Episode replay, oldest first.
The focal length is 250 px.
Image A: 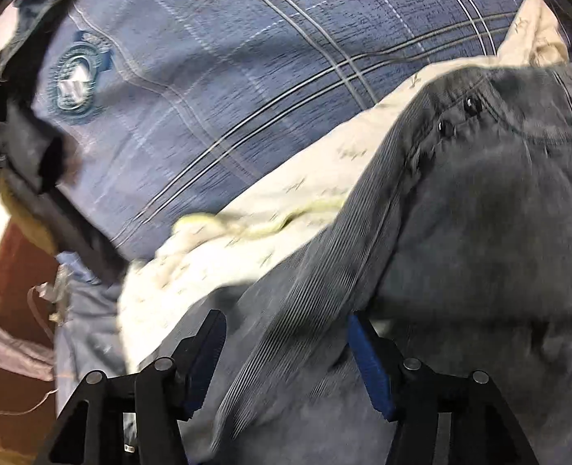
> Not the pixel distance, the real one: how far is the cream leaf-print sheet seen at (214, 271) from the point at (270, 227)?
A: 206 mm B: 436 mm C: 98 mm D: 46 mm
C
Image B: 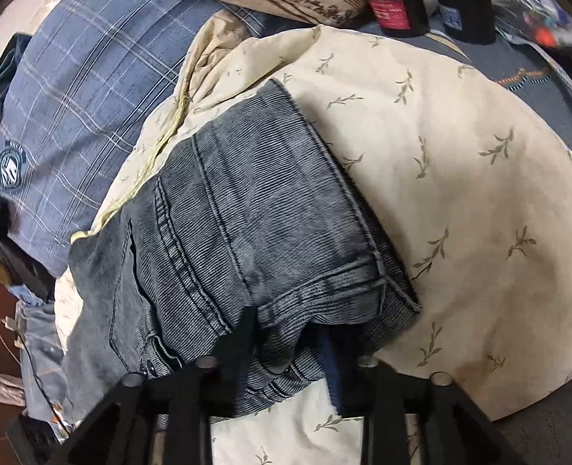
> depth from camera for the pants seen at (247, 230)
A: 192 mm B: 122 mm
B
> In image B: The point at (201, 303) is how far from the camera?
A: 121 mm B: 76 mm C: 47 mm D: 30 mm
A
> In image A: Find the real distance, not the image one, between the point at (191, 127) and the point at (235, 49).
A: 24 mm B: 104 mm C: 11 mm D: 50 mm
B
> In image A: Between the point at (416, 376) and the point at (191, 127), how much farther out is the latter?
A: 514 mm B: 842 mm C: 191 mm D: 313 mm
C
